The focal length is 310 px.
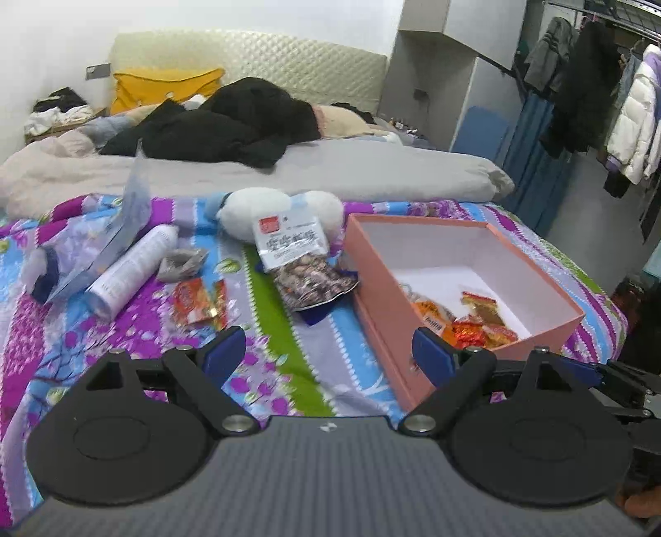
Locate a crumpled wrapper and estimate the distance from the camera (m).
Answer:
(182, 264), 0.459 m

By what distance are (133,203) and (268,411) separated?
349 millimetres

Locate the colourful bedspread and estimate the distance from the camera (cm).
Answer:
(269, 364), 37.1 cm

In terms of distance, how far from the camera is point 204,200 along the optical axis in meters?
0.59

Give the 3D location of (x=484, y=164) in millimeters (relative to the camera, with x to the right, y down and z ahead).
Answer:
(645, -394, 1133)

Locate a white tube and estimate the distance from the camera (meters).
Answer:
(132,269), 0.395 meters

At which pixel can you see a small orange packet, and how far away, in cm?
(198, 306), 41.4 cm

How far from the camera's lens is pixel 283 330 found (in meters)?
0.43

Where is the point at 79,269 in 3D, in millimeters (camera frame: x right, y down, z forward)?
(-354, 15, 332)

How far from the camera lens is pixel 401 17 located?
165.7cm

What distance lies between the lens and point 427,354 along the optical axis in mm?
125

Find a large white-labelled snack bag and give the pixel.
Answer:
(298, 256)

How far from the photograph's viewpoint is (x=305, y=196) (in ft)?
1.89

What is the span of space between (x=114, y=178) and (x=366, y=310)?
0.62m

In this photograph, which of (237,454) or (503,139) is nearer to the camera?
(237,454)

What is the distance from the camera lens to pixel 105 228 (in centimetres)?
41.8

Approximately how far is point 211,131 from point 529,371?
844 millimetres

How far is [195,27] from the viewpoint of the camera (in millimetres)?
1338

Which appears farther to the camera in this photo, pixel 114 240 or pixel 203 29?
pixel 203 29

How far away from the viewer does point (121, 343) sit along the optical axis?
331 mm

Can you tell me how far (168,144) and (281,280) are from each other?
1.720 ft

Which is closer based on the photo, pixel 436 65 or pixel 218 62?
pixel 218 62

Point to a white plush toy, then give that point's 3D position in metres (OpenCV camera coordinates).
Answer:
(269, 207), at (-0.104, -0.089, 0.521)
